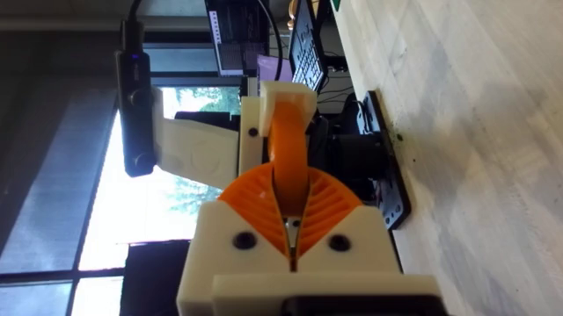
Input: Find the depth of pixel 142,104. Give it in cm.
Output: Roughly 23.3 cm from the viewpoint.
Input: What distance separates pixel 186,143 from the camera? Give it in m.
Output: I'd estimate 0.243 m.
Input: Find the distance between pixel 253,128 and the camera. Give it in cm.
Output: The depth is 21.5 cm.
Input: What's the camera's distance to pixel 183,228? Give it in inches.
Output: That's 87.2 in.
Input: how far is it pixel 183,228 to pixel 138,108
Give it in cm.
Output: 214.2 cm
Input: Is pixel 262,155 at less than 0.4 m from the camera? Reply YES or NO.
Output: YES
